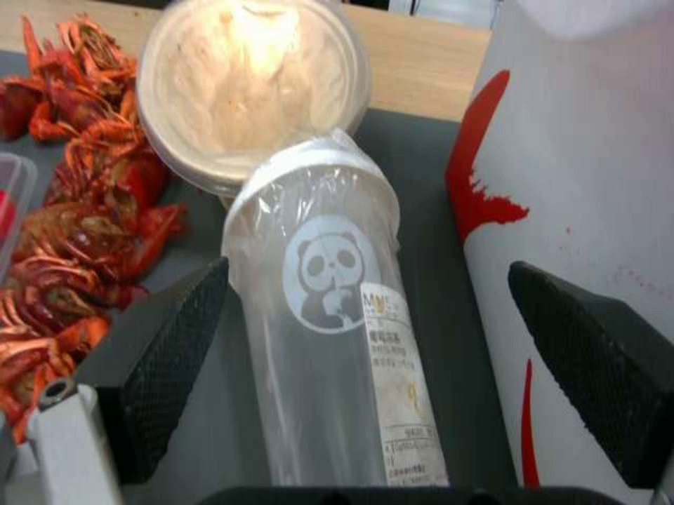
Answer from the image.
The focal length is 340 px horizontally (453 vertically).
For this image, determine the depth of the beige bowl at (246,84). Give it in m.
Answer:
0.292 meters
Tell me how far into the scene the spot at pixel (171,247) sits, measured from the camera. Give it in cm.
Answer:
22.2 centimeters
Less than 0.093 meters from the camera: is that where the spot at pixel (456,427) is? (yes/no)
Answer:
No
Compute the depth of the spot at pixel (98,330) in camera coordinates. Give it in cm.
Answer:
15.9 centimeters
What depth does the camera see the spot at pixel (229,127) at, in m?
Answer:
0.261 meters
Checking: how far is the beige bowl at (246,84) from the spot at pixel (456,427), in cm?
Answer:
25.5 centimeters
